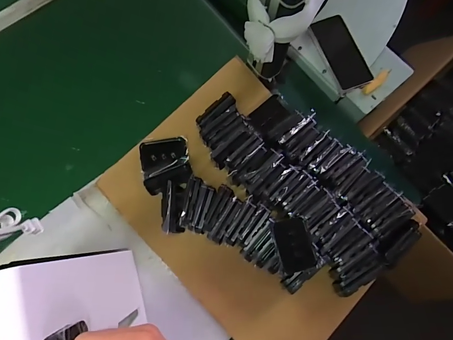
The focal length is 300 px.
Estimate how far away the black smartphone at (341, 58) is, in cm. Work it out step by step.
Edge pixels: (323, 19), (359, 87)
True span across the view ~ 15.8 cm
Span in the image = sqrt((359 - 323)**2 + (87 - 19)**2) = 77 px
Distance = focal length * true span / span in the image = 300 * 15.8 / 77 = 61.6 cm
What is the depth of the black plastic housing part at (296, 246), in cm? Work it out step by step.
Edge pixels: (285, 218), (302, 271)
True span across the view ~ 9.2 cm
Span in the image = sqrt((302 - 285)**2 + (271 - 218)**2) = 56 px
Distance = focal length * true span / span in the image = 300 * 9.2 / 56 = 49.3 cm
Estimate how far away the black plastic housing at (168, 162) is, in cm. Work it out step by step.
Edge pixels: (148, 141), (156, 195)
True span across the view ~ 9.9 cm
Span in the image = sqrt((156 - 148)**2 + (195 - 141)**2) = 55 px
Distance = focal length * true span / span in the image = 300 * 9.9 / 55 = 54.0 cm
